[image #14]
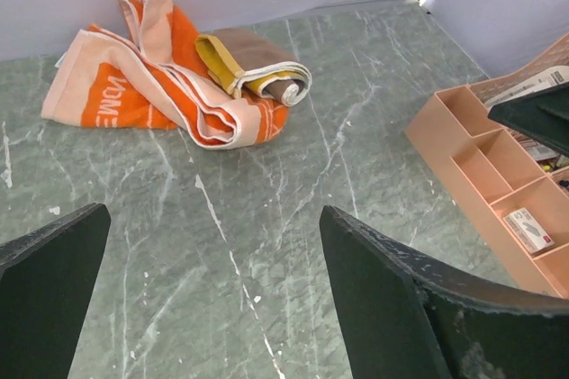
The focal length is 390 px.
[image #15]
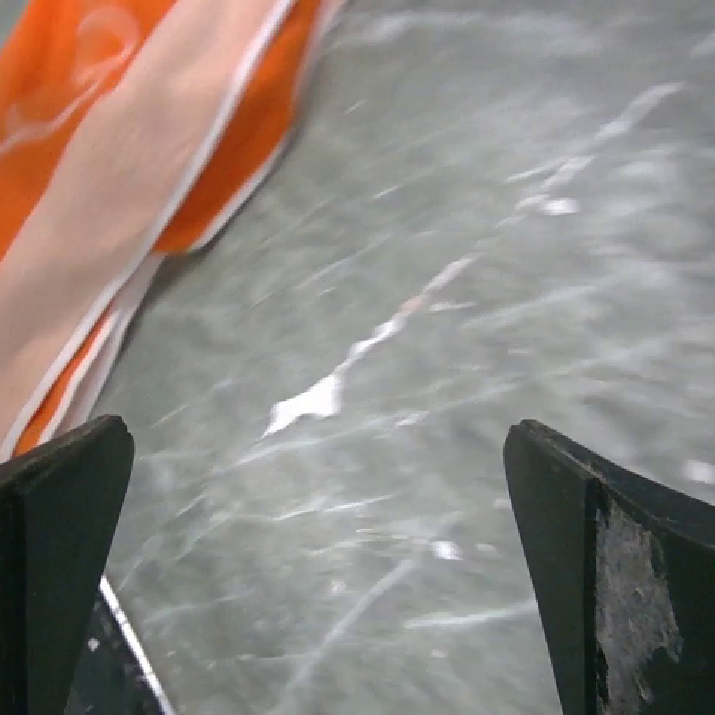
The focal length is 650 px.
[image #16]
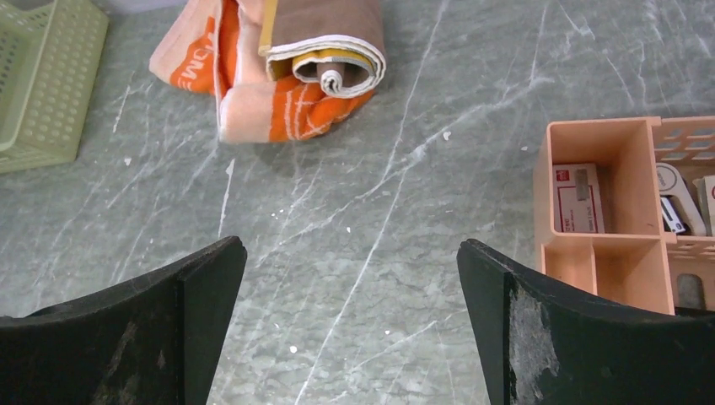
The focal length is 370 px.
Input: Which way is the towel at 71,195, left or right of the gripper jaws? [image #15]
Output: Left
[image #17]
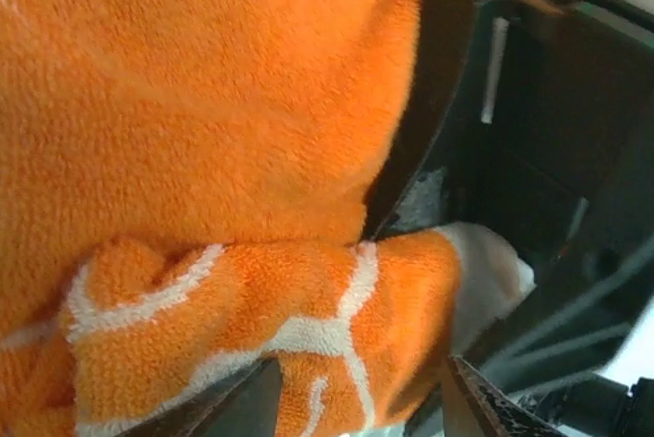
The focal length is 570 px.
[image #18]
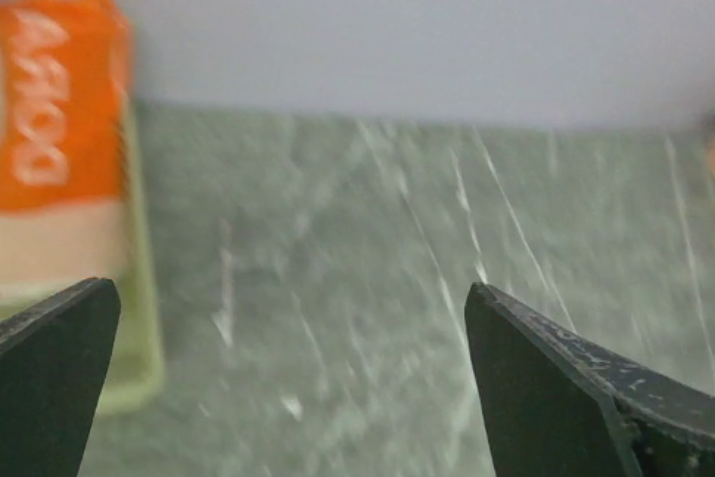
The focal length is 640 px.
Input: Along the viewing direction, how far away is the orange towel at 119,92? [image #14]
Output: 21.7 in
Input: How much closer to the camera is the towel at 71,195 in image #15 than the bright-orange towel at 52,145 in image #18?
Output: 4.8 in
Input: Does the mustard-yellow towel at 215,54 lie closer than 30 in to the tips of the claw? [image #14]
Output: Yes
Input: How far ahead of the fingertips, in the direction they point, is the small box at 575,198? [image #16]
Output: 4.8 in
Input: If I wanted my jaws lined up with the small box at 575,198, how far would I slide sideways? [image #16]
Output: Right 7.4 in
